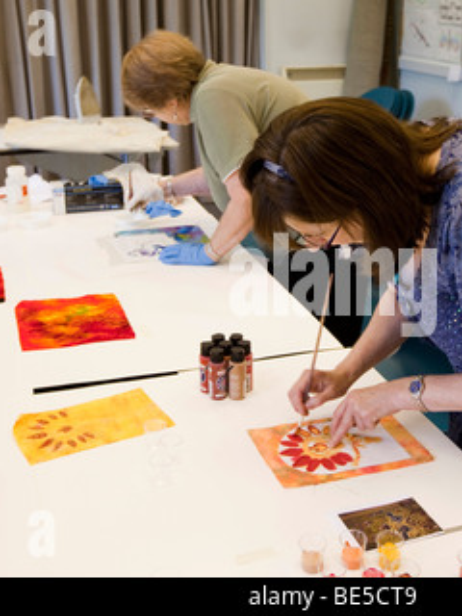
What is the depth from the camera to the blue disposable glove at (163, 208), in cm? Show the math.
Edge pixels: (144, 211), (181, 210)
Physical size across the line of sight ~ 12.6 cm
Size in pixels = sqrt((181 - 144)**2 + (211 - 210)**2) = 37 px
Focal length ~ 780 px
Distance from the camera = focal length * physical size / size in pixels = 780 * 12.6 / 37 = 265.6 cm
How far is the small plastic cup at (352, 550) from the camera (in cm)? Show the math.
Edge pixels: (354, 529), (351, 571)
Physical size across the line of sight ~ 5.9 cm
Size in pixels = sqrt((354 - 351)**2 + (571 - 529)**2) = 42 px
Distance from the camera = focal length * physical size / size in pixels = 780 * 5.9 / 42 = 109.6 cm
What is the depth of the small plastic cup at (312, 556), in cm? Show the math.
Edge pixels: (312, 532), (312, 574)
Physical size across the line of sight ~ 5.9 cm
Size in pixels = 574 - 532 = 42 px
Distance from the camera = focal length * physical size / size in pixels = 780 * 5.9 / 42 = 109.6 cm
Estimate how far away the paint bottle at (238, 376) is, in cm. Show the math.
Edge pixels: (237, 346), (237, 400)
Physical size across the line of sight ~ 10.5 cm
Size in pixels = 400 - 346 = 54 px
Distance from the camera = focal length * physical size / size in pixels = 780 * 10.5 / 54 = 151.7 cm
